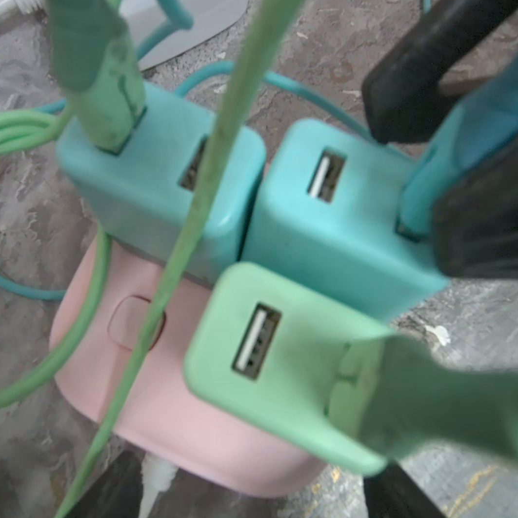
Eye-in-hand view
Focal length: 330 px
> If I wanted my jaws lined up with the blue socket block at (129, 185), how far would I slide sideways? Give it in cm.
2.3cm left
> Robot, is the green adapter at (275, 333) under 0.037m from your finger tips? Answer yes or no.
no
